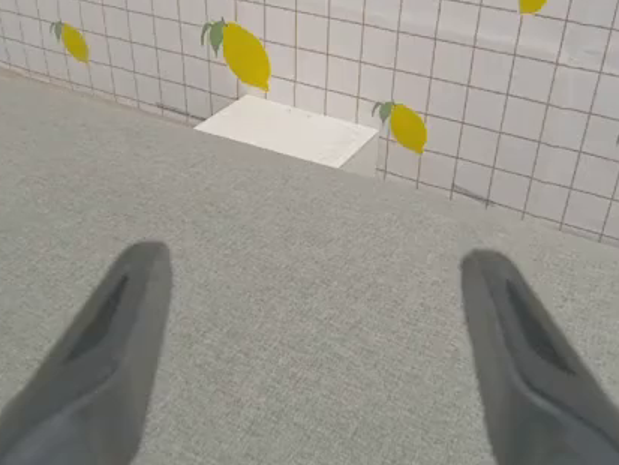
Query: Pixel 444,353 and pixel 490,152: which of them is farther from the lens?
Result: pixel 490,152
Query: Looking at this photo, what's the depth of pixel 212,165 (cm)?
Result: 47.1 centimeters
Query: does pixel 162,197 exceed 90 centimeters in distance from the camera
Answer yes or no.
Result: no
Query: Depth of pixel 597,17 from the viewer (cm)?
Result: 80.4 centimeters
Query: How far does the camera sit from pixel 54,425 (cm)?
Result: 8.1 centimeters
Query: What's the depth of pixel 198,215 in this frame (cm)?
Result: 41.2 centimeters
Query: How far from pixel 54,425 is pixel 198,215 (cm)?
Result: 33.3 centimeters
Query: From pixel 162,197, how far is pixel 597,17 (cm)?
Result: 58.9 centimeters
